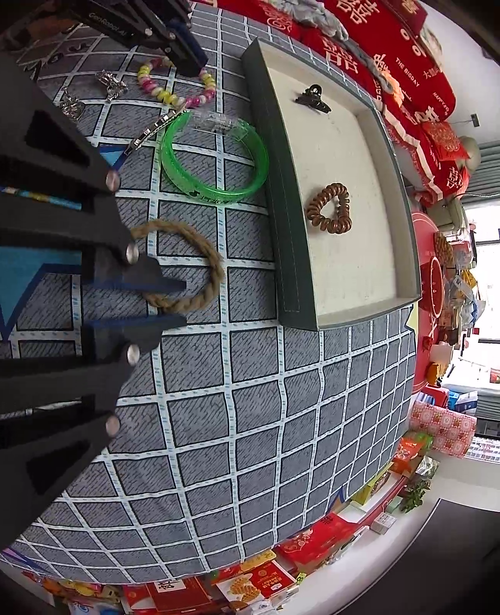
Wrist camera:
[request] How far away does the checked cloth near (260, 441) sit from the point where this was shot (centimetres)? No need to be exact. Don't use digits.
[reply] Sixteen centimetres
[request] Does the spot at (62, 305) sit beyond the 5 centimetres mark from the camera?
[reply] Yes
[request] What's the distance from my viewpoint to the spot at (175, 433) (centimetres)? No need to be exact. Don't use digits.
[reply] Thirteen centimetres
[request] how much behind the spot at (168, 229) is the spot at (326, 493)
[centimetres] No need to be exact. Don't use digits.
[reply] Eight centimetres
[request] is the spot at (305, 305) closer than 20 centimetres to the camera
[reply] Yes
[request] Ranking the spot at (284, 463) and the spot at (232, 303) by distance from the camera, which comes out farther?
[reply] The spot at (284, 463)
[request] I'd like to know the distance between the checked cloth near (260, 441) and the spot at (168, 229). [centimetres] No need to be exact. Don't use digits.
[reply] Sixteen centimetres
